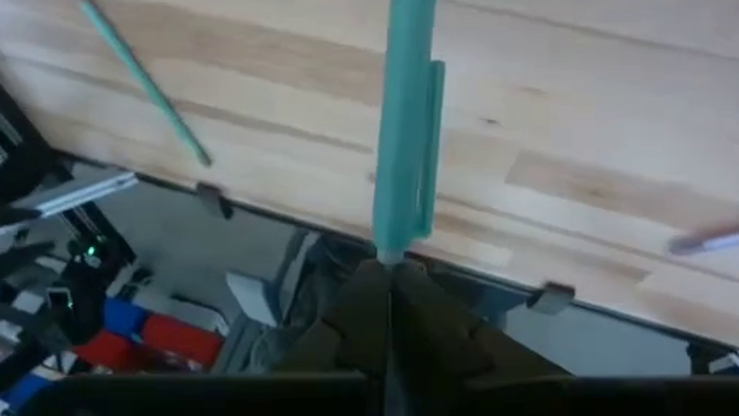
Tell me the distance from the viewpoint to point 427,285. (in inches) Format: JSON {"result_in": 3.6}
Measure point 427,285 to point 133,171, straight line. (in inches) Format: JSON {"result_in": 19.5}
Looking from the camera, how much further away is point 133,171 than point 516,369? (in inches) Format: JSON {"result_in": 17.3}
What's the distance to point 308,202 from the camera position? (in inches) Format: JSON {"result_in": 17.7}
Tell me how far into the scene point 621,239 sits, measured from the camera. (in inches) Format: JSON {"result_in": 14.2}
